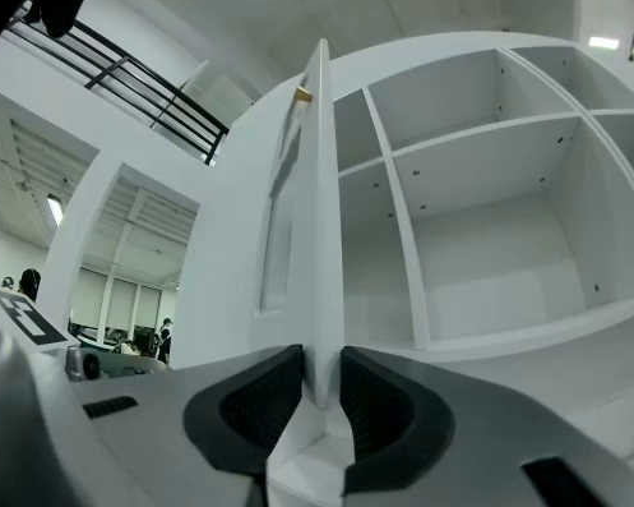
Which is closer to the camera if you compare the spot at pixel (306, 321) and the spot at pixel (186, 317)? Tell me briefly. Looks like the spot at pixel (306, 321).
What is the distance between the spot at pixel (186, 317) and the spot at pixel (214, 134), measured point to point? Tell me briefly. Looks like 215.2 cm.
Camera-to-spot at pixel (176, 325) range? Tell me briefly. The camera is 117.4 cm from the spot at pixel (176, 325).
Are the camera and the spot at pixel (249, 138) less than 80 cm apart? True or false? False
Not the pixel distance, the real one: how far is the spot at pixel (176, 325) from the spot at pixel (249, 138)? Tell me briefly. ~158.3 cm
